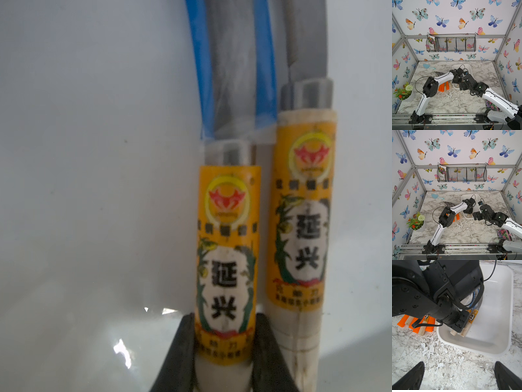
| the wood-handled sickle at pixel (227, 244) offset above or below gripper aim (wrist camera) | 4.7 centimetres up |
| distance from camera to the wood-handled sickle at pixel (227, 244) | 6.5 centimetres |
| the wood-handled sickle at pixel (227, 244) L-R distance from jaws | 0.3 centimetres right |
